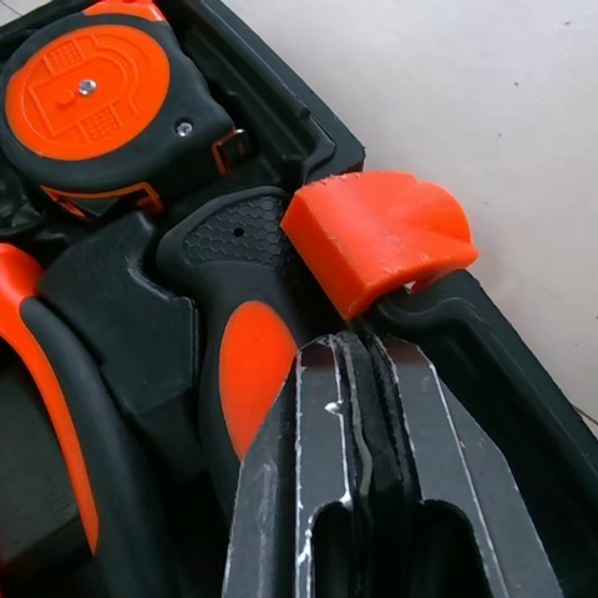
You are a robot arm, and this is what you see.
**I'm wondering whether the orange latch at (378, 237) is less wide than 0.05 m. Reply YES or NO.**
YES.

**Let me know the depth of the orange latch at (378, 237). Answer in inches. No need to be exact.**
It's 4 in away.

